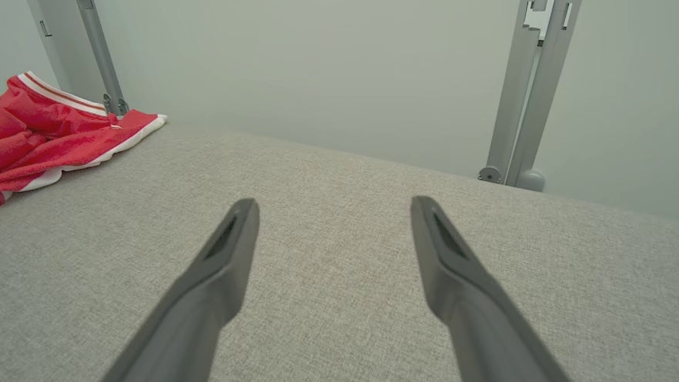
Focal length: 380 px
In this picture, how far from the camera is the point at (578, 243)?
0.305 meters.
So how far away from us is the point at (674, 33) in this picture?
0.482 meters.
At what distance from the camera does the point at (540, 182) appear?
0.661 meters.
